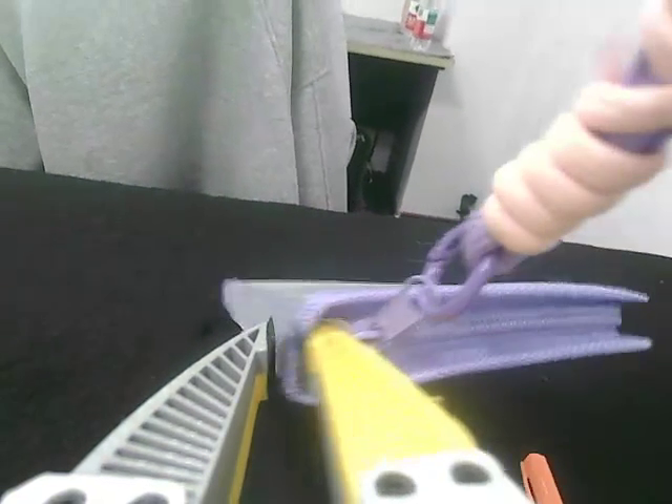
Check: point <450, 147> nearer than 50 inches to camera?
no
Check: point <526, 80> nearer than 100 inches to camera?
yes
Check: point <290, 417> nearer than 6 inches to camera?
no
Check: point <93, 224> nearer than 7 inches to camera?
no
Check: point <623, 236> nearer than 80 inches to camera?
yes
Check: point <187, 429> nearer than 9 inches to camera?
yes
